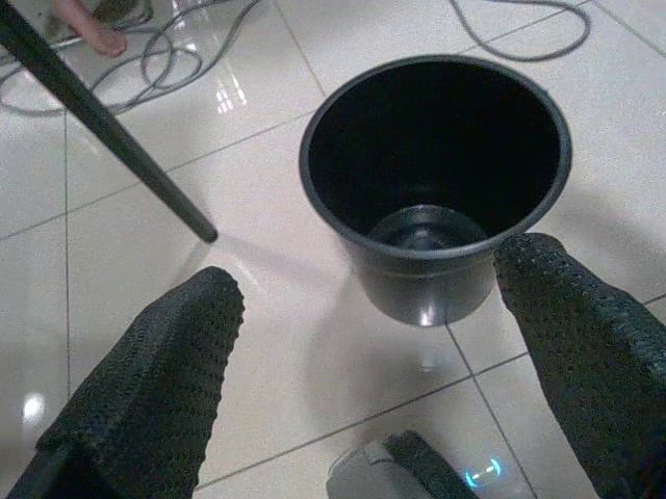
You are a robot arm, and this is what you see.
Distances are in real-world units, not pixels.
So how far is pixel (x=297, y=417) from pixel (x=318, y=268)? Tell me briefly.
They're about 21.8 centimetres apart.
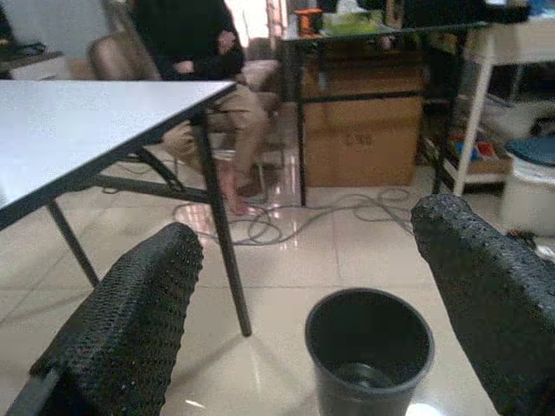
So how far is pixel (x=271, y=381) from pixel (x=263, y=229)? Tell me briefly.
They're about 66.3 centimetres apart.
